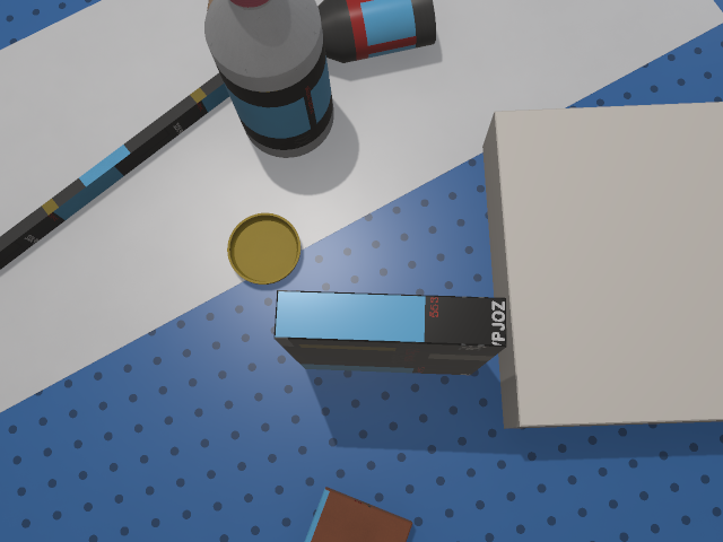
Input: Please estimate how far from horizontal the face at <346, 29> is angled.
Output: 36 degrees
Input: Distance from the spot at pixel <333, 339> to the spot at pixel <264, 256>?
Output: 7.0 inches
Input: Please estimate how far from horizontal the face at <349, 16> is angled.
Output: 15 degrees
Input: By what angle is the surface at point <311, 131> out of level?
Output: 90 degrees
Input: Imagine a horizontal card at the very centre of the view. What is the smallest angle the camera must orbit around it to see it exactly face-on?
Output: 14 degrees
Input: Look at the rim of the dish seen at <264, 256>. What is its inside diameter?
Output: 1.9 inches
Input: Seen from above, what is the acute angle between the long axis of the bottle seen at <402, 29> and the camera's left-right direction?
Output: 12 degrees
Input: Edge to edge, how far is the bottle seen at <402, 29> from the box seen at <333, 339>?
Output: 7.8 inches
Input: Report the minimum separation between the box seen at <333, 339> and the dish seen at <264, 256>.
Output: 1.6 inches
